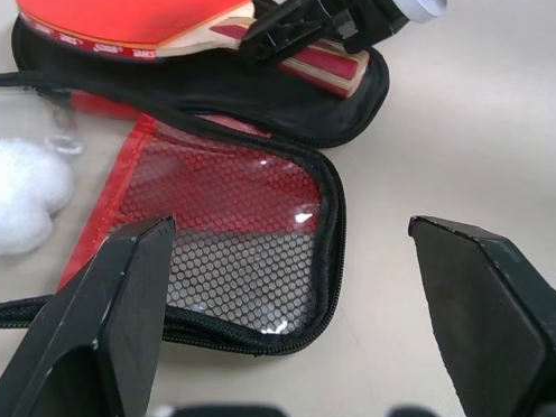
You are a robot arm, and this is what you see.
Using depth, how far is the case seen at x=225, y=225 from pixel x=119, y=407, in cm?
Looks like 14.9 cm.
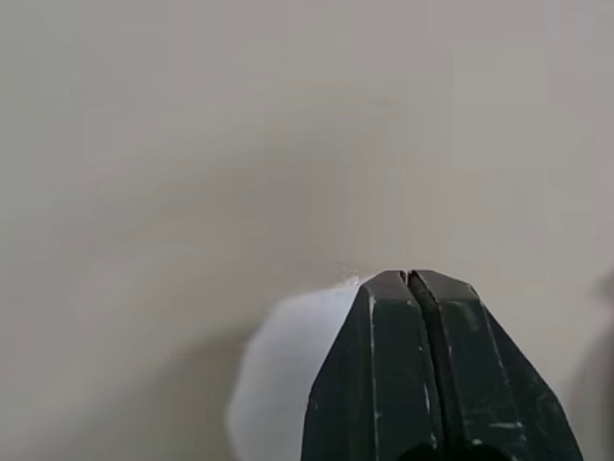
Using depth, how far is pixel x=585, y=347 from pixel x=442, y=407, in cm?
Looks like 11.9 cm.
